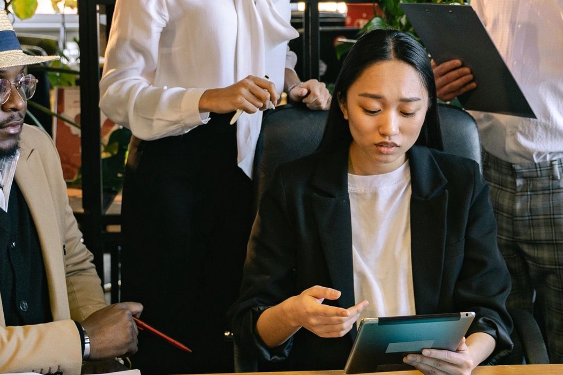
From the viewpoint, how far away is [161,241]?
7.75ft

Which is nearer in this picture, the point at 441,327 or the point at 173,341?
the point at 441,327

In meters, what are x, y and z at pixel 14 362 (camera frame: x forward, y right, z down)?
(1.71, -0.41, 0.27)

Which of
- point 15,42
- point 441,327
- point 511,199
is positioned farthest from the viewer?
point 511,199

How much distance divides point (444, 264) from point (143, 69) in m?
0.83

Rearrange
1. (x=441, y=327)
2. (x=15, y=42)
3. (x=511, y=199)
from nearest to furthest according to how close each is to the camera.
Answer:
(x=441, y=327) → (x=15, y=42) → (x=511, y=199)

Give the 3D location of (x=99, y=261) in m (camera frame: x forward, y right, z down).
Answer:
(2.79, -0.46, 0.18)

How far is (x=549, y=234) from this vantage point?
7.58 ft

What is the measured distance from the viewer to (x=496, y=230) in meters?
2.26

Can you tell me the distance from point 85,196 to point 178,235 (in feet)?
2.07

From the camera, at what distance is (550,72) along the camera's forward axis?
231 centimetres

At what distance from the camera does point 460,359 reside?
1.56 meters

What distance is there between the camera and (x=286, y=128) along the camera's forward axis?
215 centimetres

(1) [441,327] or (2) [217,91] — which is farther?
(2) [217,91]

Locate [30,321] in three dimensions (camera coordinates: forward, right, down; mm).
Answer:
(2025, -458, 242)

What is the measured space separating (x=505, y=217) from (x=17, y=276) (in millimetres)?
1050

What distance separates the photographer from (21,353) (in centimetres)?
172

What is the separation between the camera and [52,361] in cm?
173

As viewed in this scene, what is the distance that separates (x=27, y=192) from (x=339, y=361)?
0.65 meters

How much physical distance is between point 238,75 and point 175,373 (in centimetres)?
70

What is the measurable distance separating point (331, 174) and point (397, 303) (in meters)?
0.26

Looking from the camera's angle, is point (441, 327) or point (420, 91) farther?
point (420, 91)

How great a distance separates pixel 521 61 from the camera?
237 centimetres
